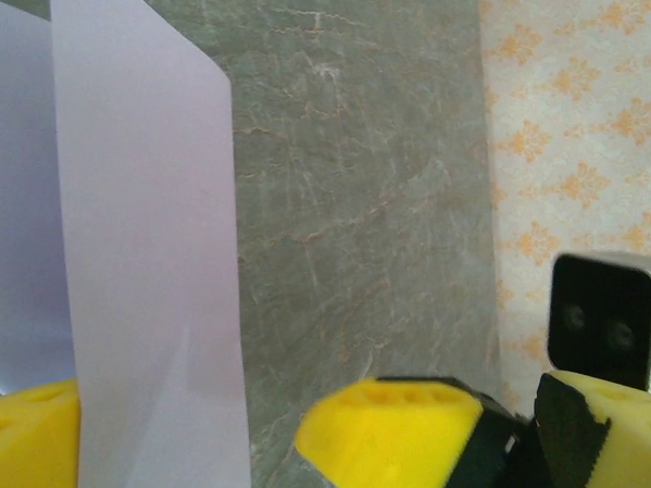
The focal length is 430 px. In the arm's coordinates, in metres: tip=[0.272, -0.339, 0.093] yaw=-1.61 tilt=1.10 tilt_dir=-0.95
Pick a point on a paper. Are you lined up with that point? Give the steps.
Paper: at (150, 247)
Spot straight below the gripper: (158, 369)
Offset right in the image ~ -0.003 m
Offset up in the image ~ 0.037 m
Image right, in the arm's axes = (cos(yaw), sin(yaw)) = (cos(-1.61), sin(-1.61)) = (-0.039, -0.999)
Image up, in the arm's axes = (-sin(yaw), cos(yaw)) = (0.999, -0.039)
Move = offset right * image right + offset up * image up = -0.003 * (-0.039, -0.999) + 0.037 * (0.999, -0.039) = (0.037, 0.002) m
Target = tip + move = (0.272, -0.339) + (0.037, 0.002) = (0.309, -0.337) m
Length of the move = sqrt(0.037**2 + 0.002**2) = 0.037 m
Lined up (within 0.02 m)? 0.037 >= 0.02, so no
